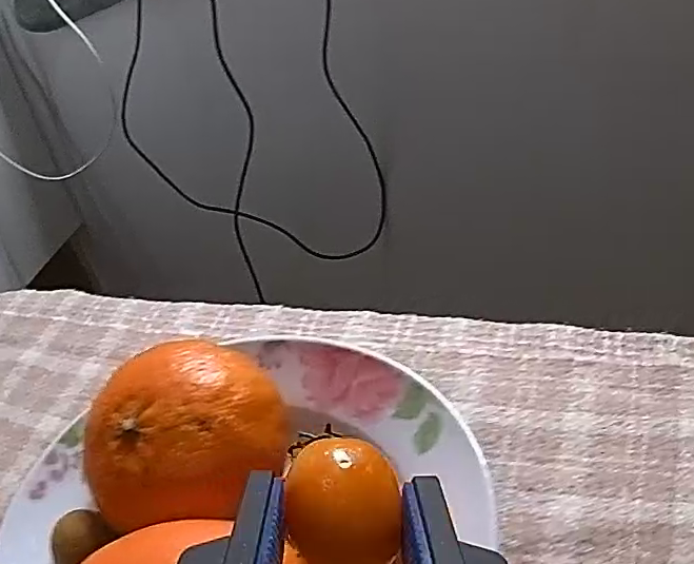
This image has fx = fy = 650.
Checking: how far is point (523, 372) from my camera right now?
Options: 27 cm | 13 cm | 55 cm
27 cm
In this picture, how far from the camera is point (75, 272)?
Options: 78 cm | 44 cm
78 cm
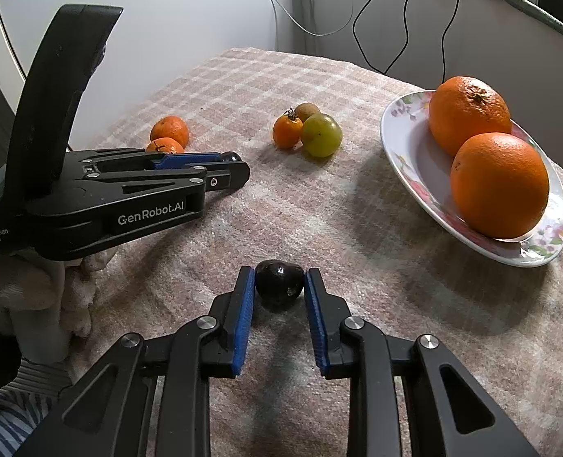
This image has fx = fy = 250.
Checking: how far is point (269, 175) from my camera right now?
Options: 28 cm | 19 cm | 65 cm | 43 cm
19 cm
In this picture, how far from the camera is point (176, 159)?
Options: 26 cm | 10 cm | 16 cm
16 cm
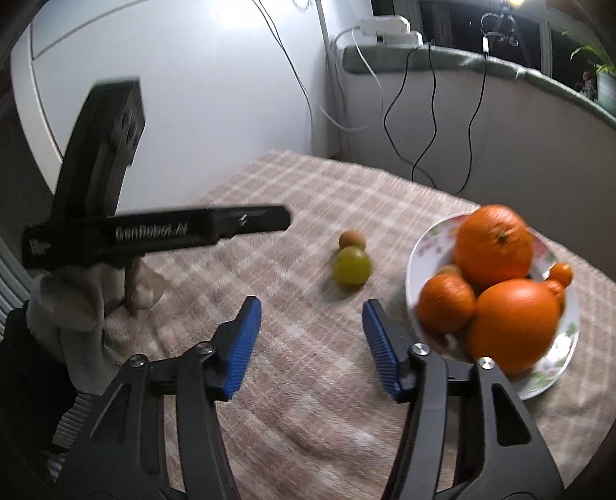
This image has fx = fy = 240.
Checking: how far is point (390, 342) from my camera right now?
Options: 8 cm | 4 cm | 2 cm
8 cm
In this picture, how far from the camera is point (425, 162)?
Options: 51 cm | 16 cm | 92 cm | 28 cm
51 cm
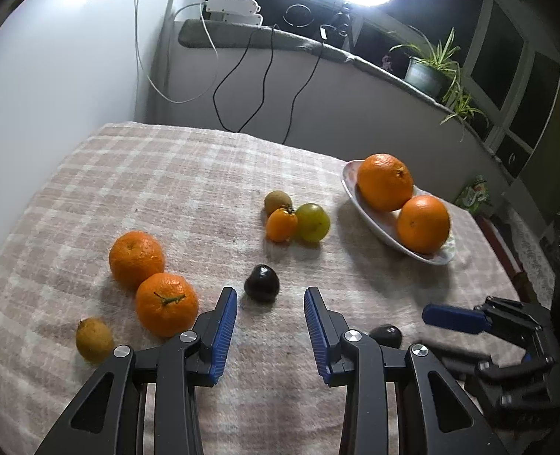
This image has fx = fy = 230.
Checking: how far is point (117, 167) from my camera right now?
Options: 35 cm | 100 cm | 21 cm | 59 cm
21 cm
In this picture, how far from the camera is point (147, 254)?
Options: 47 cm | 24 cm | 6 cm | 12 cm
12 cm
